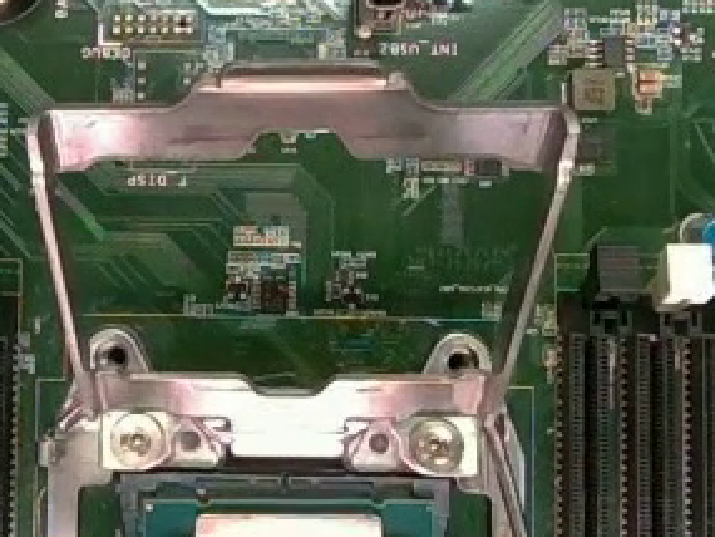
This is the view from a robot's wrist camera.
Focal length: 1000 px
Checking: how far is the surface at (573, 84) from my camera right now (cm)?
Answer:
Around 16.5cm
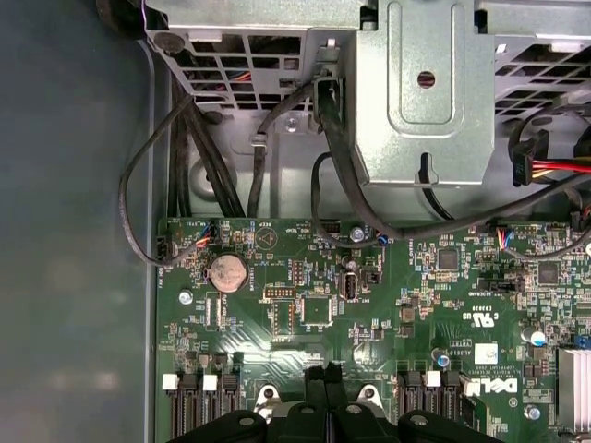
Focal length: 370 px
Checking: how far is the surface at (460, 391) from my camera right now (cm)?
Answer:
Around 19.6cm
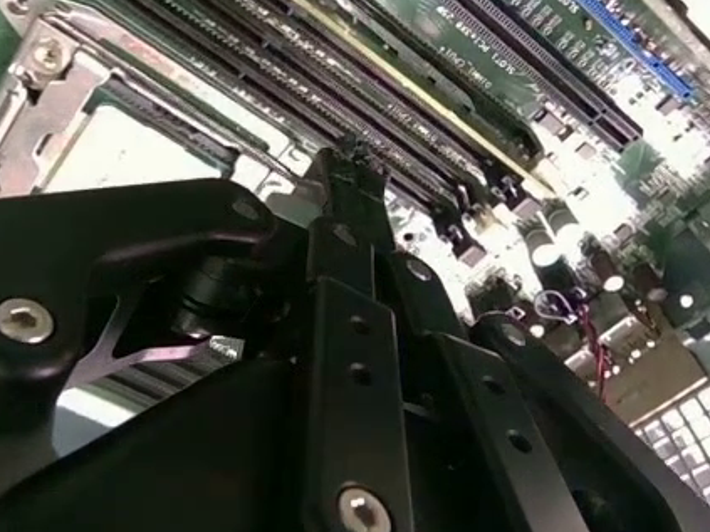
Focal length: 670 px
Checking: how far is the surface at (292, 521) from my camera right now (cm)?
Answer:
Around 6.5cm
